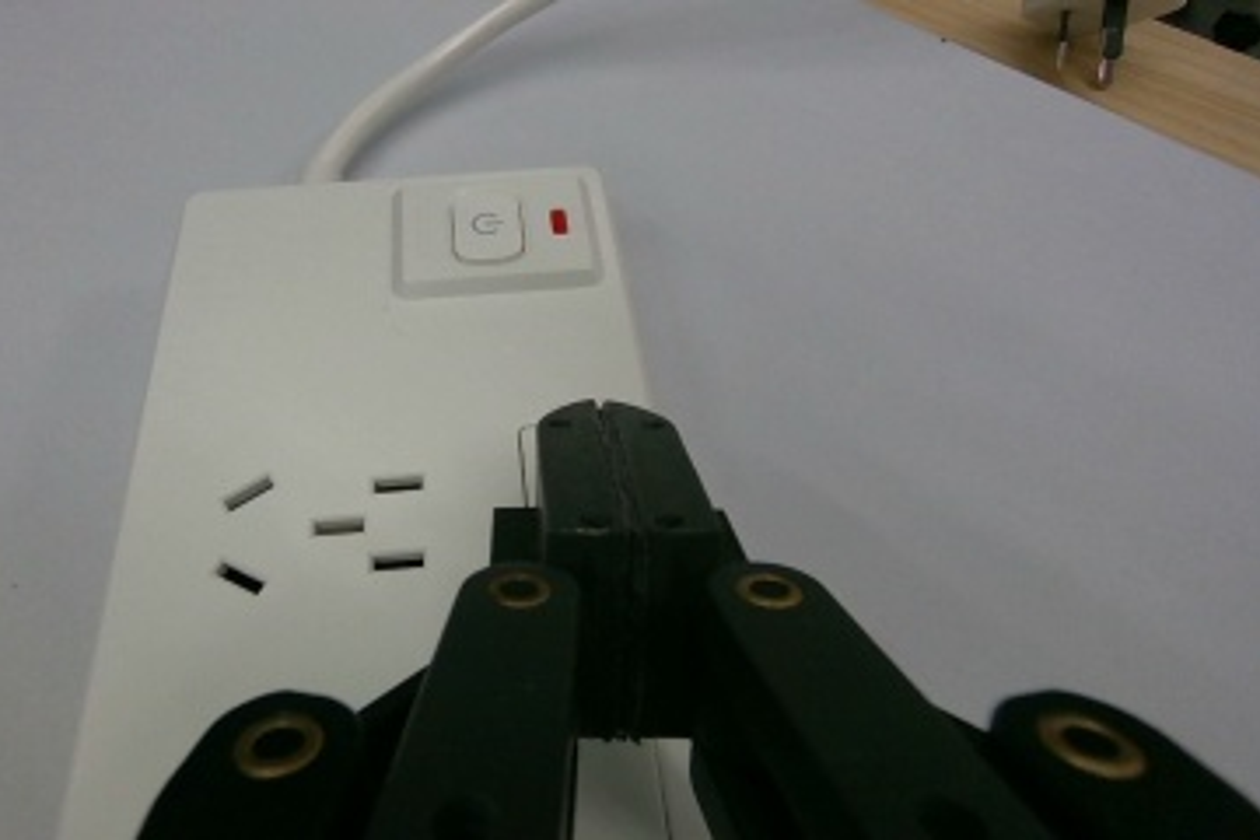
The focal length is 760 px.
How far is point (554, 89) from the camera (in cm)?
20.7
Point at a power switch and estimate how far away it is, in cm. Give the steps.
Location: (488, 211)
Edge pixels: (453, 229), (523, 229)
Apparent span = 523 - 453 = 70 px
Real span ≈ 1.3 cm
Distance from the camera = focal length × real span / apparent span = 760 × 1.3 / 70 = 14.1 cm
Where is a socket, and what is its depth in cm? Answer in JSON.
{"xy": [369, 355], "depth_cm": 13.1}
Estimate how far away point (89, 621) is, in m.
0.131
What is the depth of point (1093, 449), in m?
0.149
